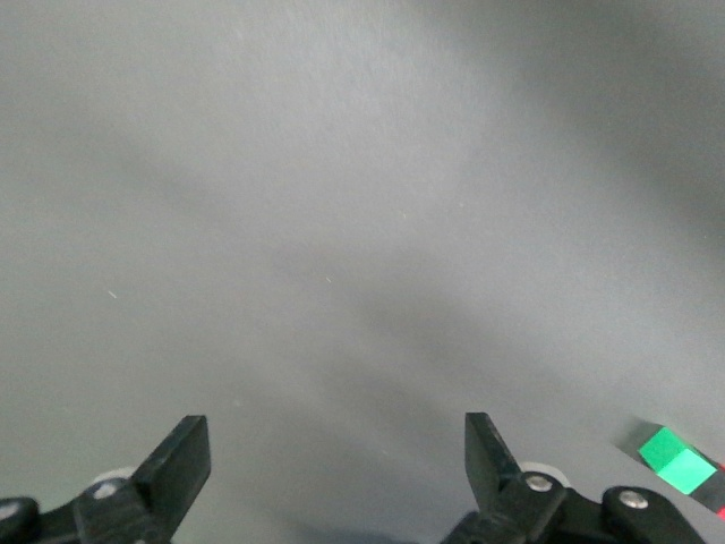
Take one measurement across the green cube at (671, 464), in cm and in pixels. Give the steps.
True size ≈ 3.8 cm
Edge pixels: (661, 476), (690, 446)
Size in pixels = √((690 - 661)² + (476 - 446)²) = 42 px
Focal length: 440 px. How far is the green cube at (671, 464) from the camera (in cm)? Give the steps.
Distance = focal length · true size / size in pixels = 440 · 3.8 / 42 = 39.8 cm
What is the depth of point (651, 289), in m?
0.39
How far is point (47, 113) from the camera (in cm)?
37.8
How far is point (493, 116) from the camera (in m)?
0.36
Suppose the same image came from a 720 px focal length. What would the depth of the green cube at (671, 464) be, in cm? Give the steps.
Distance = focal length · true size / size in pixels = 720 · 3.8 / 42 = 65.1 cm
